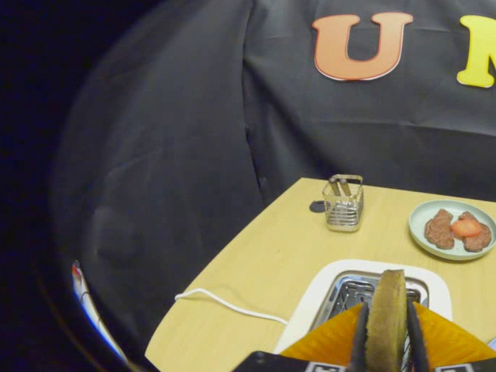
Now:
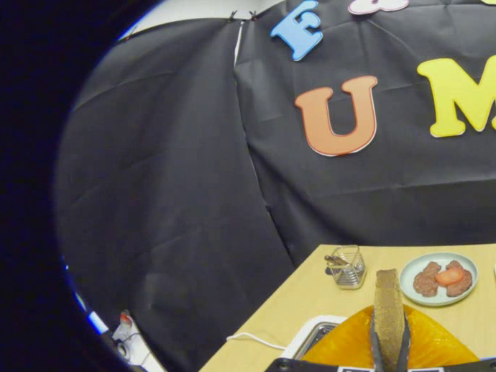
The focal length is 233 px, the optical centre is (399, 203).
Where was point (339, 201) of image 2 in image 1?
[334, 132]
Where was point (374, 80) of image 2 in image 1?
[409, 18]
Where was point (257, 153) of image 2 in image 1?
[251, 69]
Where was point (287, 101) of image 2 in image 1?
[303, 23]
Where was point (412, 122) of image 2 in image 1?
[440, 64]
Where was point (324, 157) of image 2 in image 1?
[329, 80]
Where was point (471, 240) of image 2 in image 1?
[474, 196]
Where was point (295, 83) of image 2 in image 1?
[319, 8]
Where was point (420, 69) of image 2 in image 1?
[463, 20]
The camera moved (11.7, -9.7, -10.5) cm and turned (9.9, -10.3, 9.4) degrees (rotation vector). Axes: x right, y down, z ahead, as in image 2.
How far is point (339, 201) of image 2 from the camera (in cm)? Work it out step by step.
Match in image 1: (334, 132)
Lens distortion: too large to triangulate
Estimated depth ~ 85.3 cm
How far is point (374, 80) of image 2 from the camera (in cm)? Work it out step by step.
Match in image 1: (409, 18)
Lens distortion: too large to triangulate
Estimated depth ~ 68.7 cm
